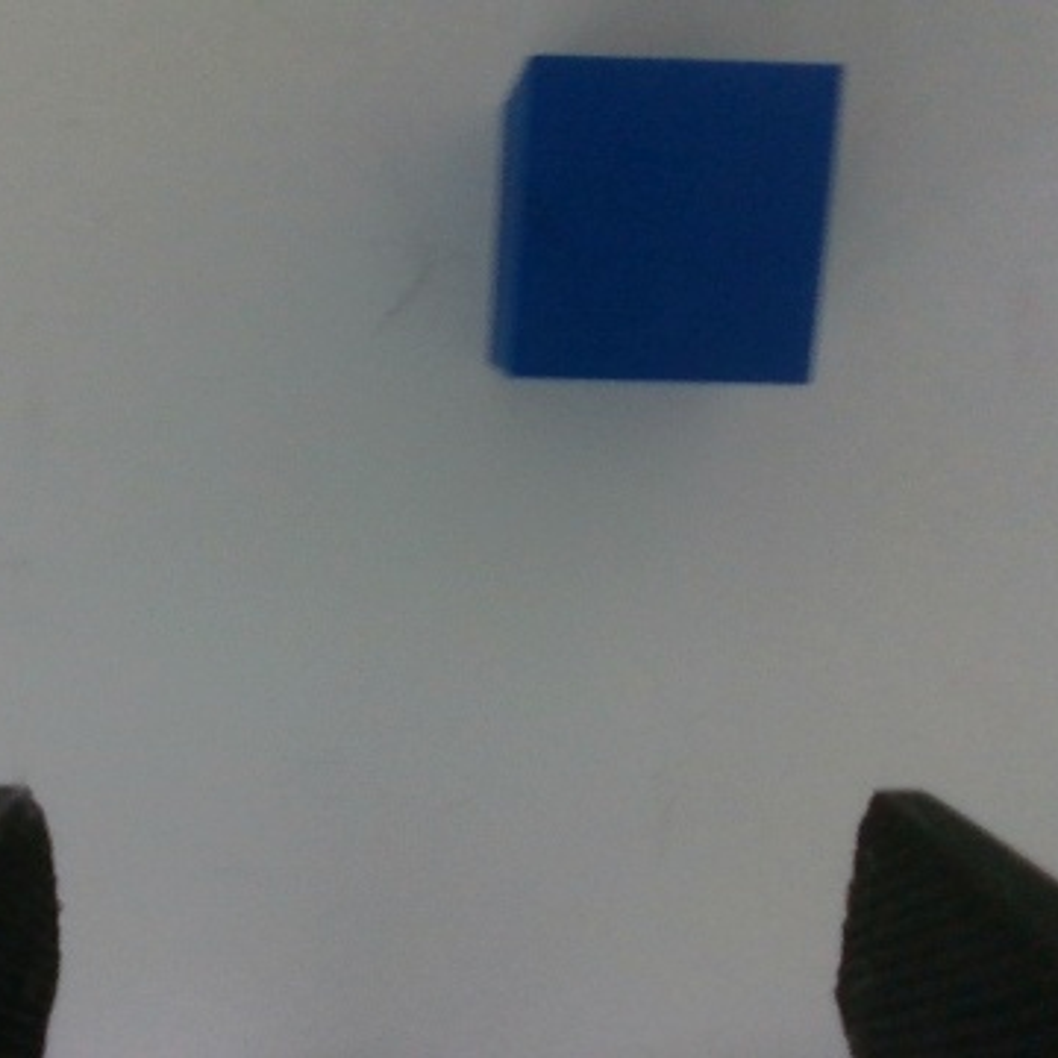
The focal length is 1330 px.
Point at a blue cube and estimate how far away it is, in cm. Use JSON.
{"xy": [665, 171], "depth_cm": 21.4}
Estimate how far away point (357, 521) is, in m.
0.28
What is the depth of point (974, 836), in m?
0.10
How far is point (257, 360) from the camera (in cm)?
27.1
